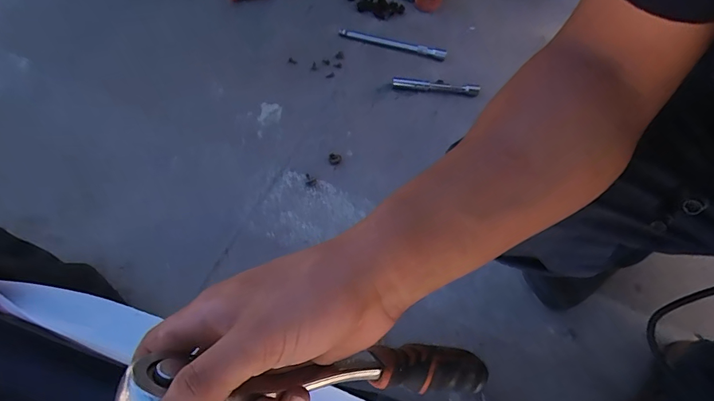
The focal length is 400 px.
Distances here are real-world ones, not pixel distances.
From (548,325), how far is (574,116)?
1.467 feet

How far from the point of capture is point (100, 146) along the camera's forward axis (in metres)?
0.736

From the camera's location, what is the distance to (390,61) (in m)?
0.854

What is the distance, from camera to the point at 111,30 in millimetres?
789

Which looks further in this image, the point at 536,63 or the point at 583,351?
the point at 583,351

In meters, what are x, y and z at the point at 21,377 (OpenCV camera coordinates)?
(-0.410, 0.217, 0.488)

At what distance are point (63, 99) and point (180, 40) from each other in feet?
0.798

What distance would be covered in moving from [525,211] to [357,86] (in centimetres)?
63.3

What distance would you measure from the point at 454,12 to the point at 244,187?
63.2 cm

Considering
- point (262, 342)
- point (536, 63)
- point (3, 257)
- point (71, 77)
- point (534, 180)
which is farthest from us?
point (71, 77)

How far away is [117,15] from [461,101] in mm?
702

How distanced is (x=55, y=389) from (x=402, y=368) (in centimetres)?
45.5

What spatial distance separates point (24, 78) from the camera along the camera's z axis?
74.4 cm

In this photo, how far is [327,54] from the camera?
34.25 inches

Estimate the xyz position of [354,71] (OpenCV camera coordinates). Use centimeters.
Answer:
(-0.5, -27.1, 83.7)

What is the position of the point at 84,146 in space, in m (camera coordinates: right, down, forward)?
(-0.497, -0.098, 0.729)

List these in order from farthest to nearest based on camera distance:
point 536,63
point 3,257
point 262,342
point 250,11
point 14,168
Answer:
1. point 250,11
2. point 14,168
3. point 3,257
4. point 536,63
5. point 262,342

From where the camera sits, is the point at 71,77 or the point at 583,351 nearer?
the point at 583,351

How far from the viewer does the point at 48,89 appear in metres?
0.735

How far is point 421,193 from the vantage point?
8.69 inches

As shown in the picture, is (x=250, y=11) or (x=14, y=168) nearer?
(x=14, y=168)

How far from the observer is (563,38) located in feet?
0.903

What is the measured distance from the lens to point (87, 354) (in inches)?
18.31
